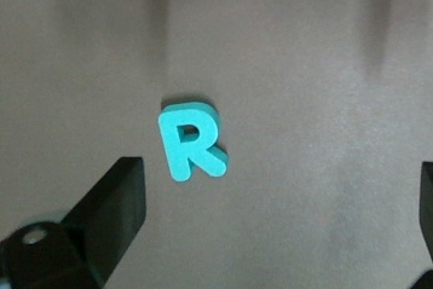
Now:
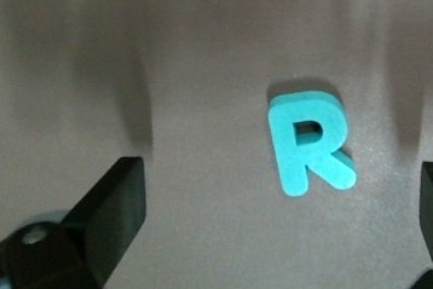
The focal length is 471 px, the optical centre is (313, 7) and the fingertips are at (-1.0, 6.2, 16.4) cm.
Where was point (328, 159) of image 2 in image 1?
[204, 153]
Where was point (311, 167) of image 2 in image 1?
[192, 159]
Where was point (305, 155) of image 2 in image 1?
[187, 150]
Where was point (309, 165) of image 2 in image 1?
[190, 158]
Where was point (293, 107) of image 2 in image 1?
[177, 114]
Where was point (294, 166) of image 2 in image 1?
[179, 158]
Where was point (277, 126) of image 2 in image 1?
[165, 128]
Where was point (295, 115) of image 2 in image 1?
[179, 120]
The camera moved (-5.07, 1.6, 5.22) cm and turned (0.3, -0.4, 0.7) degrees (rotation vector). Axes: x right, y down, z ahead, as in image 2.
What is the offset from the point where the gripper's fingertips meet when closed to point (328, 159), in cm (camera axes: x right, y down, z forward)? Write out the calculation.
Same point in image 1: (204, 153)
Lens distortion: small
Without the rotation = (204, 153) rotated by (-0.3, 0.4, -0.7) degrees = (209, 157)
Shift in x = 209 - 328 = -119 px
Pixels from centre = 209 - 313 = -104 px
Depth = (focal length * move right - pixels from centre * move ahead) / shift = (471 * (-5.07) - (-104) * 5.22) / (-119) = (-2387.97 - (-542.88)) / (-119) = -1845.09 / (-119) = 15.5 cm
Right of the camera = (x - centre x) * depth / focal length = (328 - 313) * 15.5 / 471 = 0.5 cm
Down from the camera = (y - centre y) * depth / focal length = (159 - 7) * 15.5 / 471 = 5.0 cm
Offset = (right, down, depth) - fingertips = (0.5, 5.0, 15.5) - (-1.0, 6.2, 16.4) = (1.5, -1.2, -0.9) cm
If I closed now, would that point be between the fingertips? maybe
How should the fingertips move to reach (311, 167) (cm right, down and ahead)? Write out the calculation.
Same point in image 1: (192, 159)
Lens distortion: small
Without the rotation = (192, 159) rotated by (-0.3, 0.4, -0.7) degrees = (197, 163)
Shift in x = 197 - 311 = -114 px
Pixels from centre = 197 - 313 = -116 px
Depth = (focal length * move right - pixels from centre * move ahead) / shift = (471 * (-5.07) - (-116) * 5.22) / (-114) = (-2387.97 - (-605.52)) / (-114) = -1782.45 / (-114) = 15.6 cm
Right of the camera = (x - centre x) * depth / focal length = (311 - 313) * 15.6 / 471 = -0.1 cm
Down from the camera = (y - centre y) * depth / focal length = (167 - 7) * 15.6 / 471 = 5.3 cm
Offset = (right, down, depth) - fingertips = (-0.1, 5.3, 15.6) - (-1.0, 6.2, 16.4) = (0.9, -0.9, -0.8) cm
If I closed now, would that point be between the fingertips? yes
